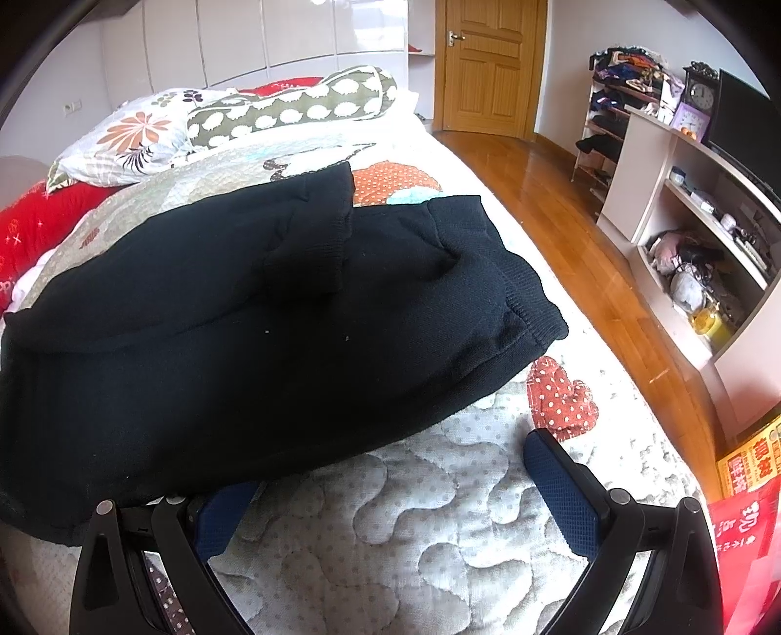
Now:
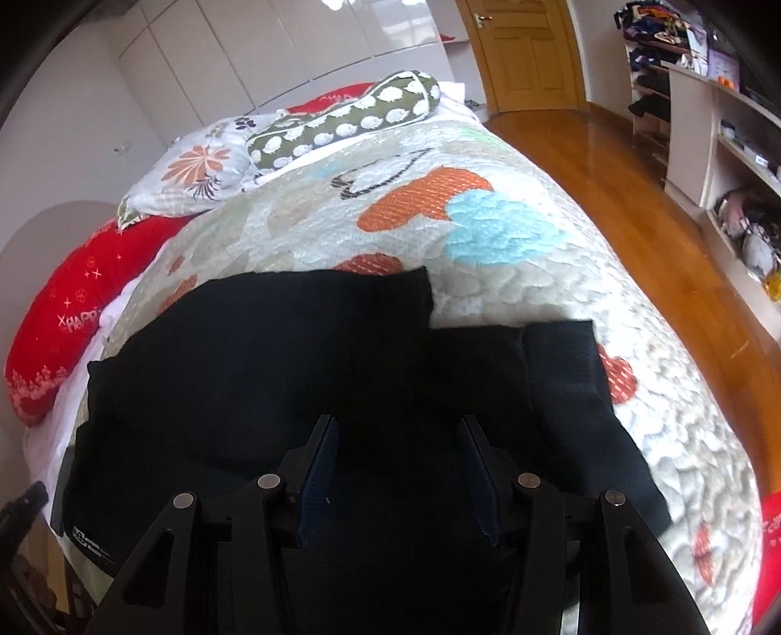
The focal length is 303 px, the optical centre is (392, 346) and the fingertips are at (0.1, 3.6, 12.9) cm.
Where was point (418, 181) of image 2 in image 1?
[359, 171]
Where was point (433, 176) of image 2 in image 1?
[377, 168]
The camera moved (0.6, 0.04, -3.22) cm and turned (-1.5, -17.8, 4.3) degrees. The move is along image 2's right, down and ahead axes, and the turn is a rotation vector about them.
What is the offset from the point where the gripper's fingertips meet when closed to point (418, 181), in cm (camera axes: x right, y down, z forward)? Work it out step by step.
Same point in image 1: (359, 171)
Lens distortion: noticeable, but triangulation still works here
Corrected for the turn = (359, 171) rotated by (1.5, 17.8, -4.3) degrees = (440, 158)
Disparity in y = 158 - 181 = -23 px
Pixels from centre = 158 - 346 = -188 px
Depth = (focal length * move down - pixels from centre * move ahead) / disparity = (303 * 0.04 - (-188) * (-3.22)) / (-23) = (12.12 - 605.36) / (-23) = -593.24 / (-23) = 25.8 cm
Right of the camera ~ 2.5 cm
Down from the camera ~ -15.8 cm
From the fingertips = (right, down, depth) - fingertips = (2.5, -15.8, 25.8) - (0.1, 3.6, 12.9) = (2.4, -19.4, 12.9) cm
Between the fingers? no
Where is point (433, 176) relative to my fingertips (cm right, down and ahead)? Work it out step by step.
Same point in image 1: (377, 168)
Lens distortion: too large to triangulate
Depth ~ 24.9 cm
Right of the camera ~ 3.9 cm
Down from the camera ~ -15.9 cm
From the fingertips = (right, down, depth) - fingertips = (3.9, -15.9, 24.9) - (0.1, 3.6, 12.9) = (3.8, -19.5, 12.0) cm
Between the fingers? no
